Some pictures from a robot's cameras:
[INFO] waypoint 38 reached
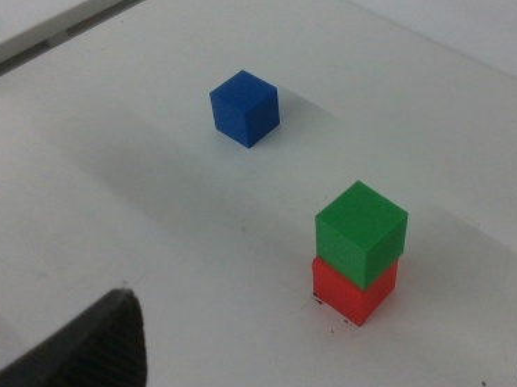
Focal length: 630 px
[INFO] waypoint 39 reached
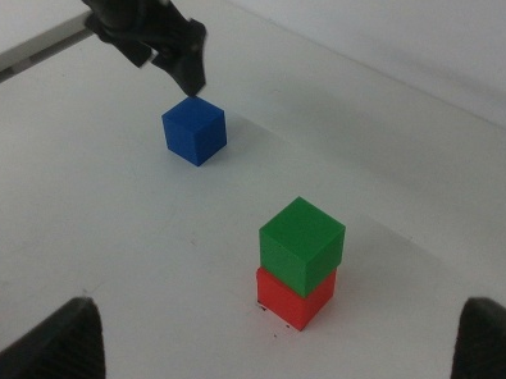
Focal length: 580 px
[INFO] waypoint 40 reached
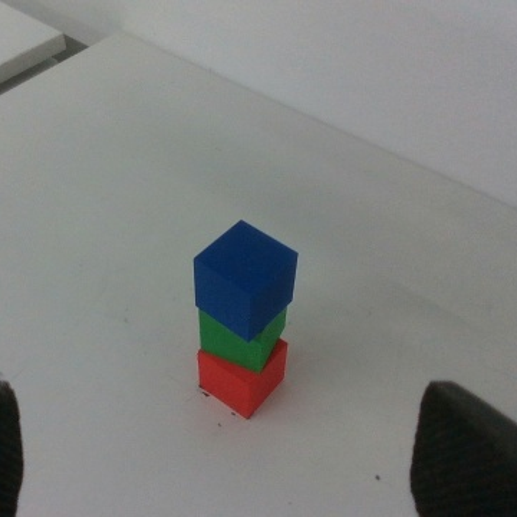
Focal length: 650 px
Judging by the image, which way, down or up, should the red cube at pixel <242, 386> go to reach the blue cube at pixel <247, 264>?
Up.
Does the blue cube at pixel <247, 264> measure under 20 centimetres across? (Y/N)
Y.
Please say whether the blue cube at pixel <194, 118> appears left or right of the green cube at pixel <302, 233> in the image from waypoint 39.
Left.
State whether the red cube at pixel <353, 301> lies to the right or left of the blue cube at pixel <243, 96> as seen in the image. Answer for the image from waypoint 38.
Right.
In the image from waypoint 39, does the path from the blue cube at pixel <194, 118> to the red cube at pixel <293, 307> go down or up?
Down.
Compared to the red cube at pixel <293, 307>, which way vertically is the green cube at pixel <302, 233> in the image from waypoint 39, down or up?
Up.
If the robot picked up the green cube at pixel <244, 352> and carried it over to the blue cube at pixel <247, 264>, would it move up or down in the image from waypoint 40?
Up.
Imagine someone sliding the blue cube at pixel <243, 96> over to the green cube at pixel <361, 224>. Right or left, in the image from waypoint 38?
Right.
